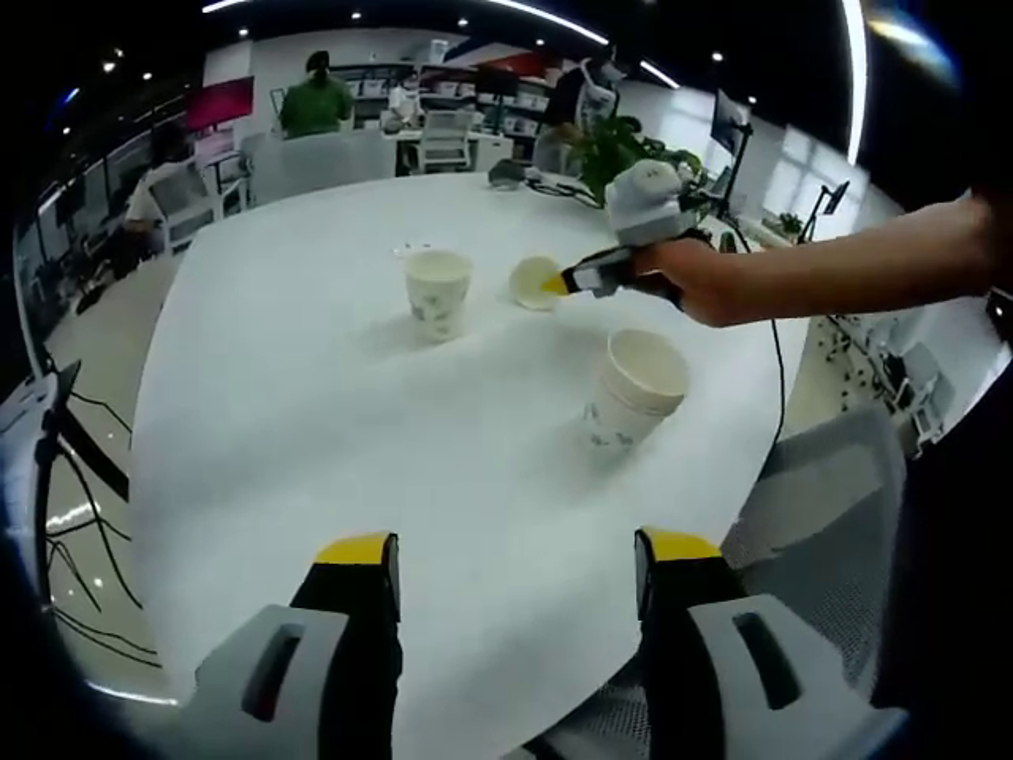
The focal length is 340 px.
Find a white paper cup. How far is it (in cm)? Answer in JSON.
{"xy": [437, 276], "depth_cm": 33.2}
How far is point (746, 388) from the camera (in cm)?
42.7
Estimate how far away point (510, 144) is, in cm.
248.7
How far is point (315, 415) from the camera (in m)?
0.28
